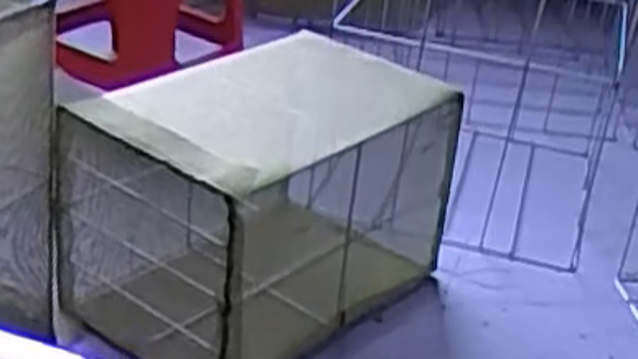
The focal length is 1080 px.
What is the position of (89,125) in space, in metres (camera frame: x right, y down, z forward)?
(-0.247, -0.058, 1.180)

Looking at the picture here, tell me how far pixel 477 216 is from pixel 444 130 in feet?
0.753

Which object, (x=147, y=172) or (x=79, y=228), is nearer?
(x=147, y=172)

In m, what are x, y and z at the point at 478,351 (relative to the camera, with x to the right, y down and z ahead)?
(0.200, 0.216, 1.348)

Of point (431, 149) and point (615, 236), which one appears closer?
point (431, 149)

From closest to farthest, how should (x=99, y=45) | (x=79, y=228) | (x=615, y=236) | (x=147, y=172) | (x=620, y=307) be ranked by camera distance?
(x=147, y=172)
(x=79, y=228)
(x=620, y=307)
(x=615, y=236)
(x=99, y=45)

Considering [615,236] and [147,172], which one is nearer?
[147,172]

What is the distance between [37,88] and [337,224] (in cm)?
50.2

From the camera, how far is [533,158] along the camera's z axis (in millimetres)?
1837

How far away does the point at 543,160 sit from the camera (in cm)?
182.4

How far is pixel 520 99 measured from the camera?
77.28 inches

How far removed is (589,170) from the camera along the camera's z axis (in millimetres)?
1797

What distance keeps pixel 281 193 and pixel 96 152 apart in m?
0.386

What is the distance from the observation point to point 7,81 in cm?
108.4

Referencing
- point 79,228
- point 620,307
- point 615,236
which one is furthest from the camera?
point 615,236

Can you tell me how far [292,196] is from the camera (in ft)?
5.061

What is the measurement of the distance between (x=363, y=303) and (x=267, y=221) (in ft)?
0.823

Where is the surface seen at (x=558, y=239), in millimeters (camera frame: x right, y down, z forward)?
(355, 89, 1597)

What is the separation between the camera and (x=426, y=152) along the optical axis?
55.14 inches

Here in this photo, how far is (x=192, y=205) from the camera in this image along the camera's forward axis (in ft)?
3.743

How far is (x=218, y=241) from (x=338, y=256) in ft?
0.701

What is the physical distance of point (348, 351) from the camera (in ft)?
4.378

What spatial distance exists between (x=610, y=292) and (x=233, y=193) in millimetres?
660
